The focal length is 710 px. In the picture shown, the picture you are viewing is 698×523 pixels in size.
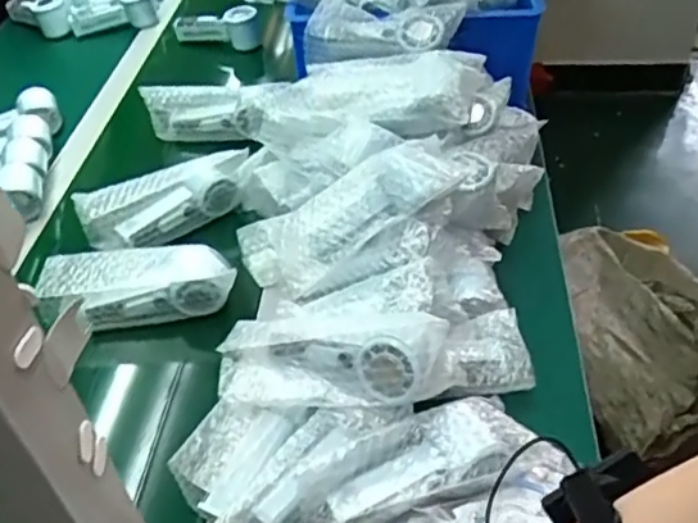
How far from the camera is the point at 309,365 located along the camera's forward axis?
621 mm

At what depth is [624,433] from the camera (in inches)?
38.96

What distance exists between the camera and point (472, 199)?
76.0 centimetres

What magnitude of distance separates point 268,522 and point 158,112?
0.63 m

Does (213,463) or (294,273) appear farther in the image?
(294,273)

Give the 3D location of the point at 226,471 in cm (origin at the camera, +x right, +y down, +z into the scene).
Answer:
(-10.0, 17.1, 58.3)

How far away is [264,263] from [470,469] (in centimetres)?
33.2

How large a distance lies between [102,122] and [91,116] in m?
0.02

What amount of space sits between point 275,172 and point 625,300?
646mm

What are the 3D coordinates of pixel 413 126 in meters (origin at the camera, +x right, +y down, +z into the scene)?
(0.071, -0.149, 0.784)

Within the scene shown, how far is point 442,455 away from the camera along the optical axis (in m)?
0.59

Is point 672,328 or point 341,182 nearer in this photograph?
point 341,182

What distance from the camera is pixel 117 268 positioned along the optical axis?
759 millimetres

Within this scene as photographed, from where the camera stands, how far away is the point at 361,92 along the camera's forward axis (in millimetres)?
810

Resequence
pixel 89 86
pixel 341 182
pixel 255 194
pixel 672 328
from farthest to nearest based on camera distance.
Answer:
pixel 89 86 → pixel 672 328 → pixel 255 194 → pixel 341 182

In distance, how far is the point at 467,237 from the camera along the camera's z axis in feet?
2.58

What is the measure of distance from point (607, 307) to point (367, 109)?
0.58 meters

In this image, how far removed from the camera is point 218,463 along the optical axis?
603 millimetres

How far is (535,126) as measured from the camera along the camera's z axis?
912mm

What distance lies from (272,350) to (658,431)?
2.054ft

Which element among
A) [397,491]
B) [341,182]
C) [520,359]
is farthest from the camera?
[341,182]

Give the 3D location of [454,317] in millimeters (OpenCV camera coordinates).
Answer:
(99, 52, 671)

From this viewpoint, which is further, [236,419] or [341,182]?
[341,182]
